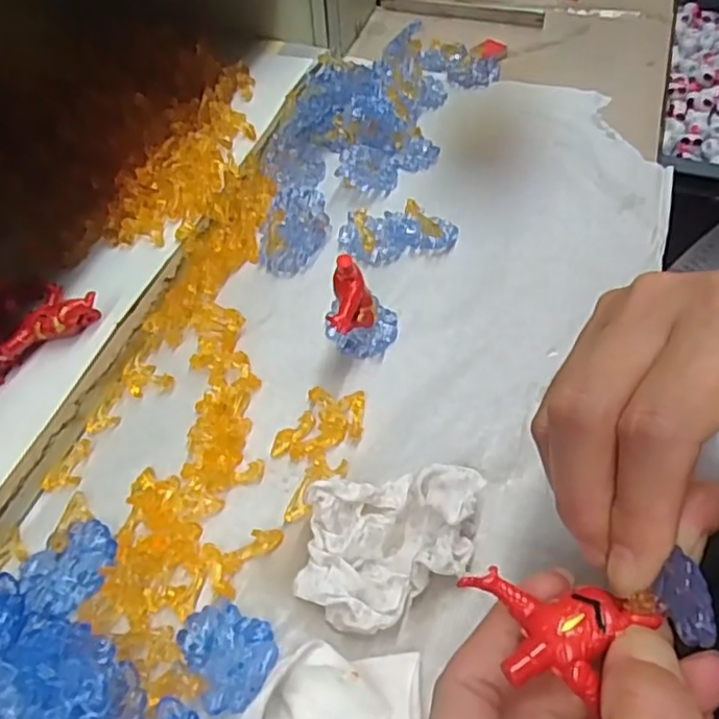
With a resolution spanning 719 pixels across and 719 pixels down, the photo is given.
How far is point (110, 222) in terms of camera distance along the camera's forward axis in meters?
0.326

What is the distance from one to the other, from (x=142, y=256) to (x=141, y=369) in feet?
0.193

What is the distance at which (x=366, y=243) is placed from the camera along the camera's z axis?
0.340 metres

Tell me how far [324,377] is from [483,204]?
0.471 feet

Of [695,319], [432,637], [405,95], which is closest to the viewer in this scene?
[695,319]

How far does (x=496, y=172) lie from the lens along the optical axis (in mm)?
386

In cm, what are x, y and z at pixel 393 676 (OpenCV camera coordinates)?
(1.1, 10.1, 21.2)

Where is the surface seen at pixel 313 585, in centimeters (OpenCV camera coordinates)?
(-1.6, 7.7, 22.7)

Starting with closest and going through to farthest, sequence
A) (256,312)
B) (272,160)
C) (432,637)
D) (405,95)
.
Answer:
(432,637)
(256,312)
(272,160)
(405,95)

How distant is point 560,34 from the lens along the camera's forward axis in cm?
49.2

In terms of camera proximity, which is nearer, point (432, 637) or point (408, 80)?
point (432, 637)

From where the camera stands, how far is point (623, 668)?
0.144m

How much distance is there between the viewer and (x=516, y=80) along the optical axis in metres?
0.444

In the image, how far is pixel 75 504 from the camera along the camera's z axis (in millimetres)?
254

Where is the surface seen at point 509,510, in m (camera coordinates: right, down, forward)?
(0.057, 0.057, 0.254)

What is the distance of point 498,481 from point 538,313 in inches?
3.57

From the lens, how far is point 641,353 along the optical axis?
0.166m

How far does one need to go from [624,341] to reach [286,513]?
0.142 m

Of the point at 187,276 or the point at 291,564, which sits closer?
the point at 291,564

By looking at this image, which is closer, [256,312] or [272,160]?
[256,312]

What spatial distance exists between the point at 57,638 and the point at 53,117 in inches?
10.60

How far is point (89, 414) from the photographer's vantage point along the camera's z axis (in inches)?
10.98

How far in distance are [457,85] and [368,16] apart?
11.8 cm
